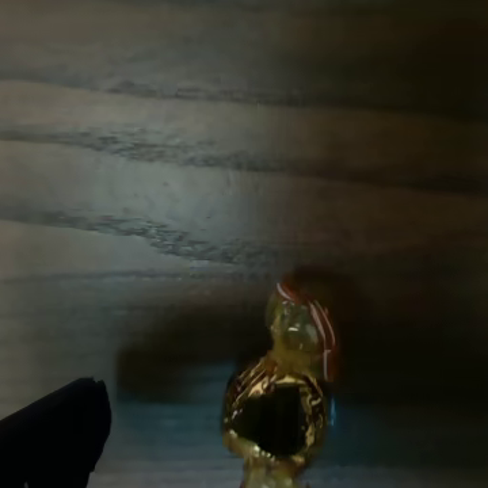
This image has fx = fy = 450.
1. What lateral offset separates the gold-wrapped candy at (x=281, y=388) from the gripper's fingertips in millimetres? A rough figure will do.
6 mm left
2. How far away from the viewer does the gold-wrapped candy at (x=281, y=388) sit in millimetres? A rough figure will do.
90 mm
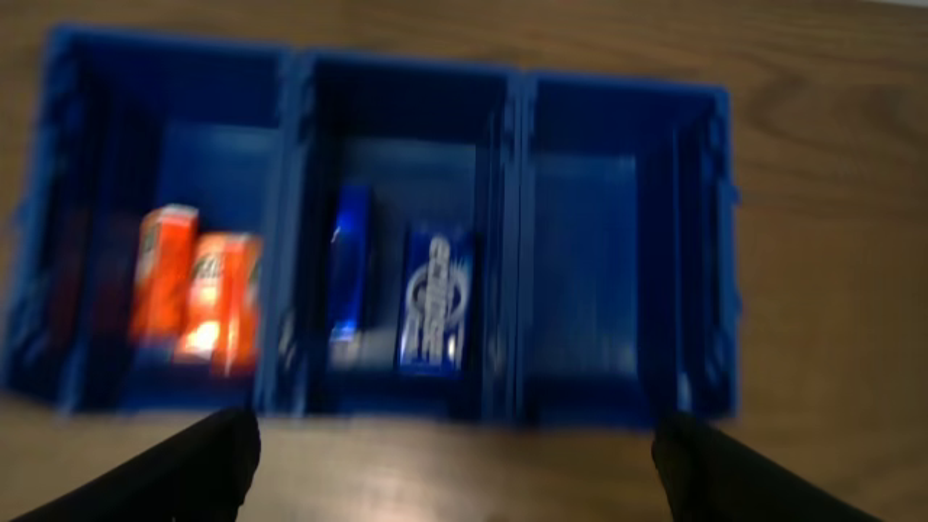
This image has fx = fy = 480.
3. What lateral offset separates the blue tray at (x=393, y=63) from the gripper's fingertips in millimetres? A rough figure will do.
33 mm left
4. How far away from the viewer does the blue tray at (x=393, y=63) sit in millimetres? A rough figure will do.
210 mm
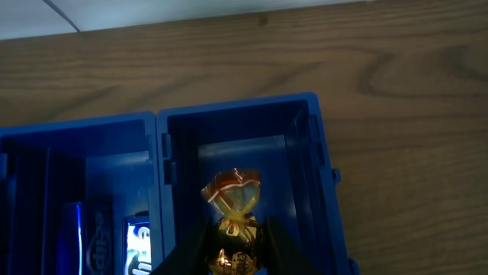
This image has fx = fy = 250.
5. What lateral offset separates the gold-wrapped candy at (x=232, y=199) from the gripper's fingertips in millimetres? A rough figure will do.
4 mm left
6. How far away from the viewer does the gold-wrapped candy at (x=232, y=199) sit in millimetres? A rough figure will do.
88 mm
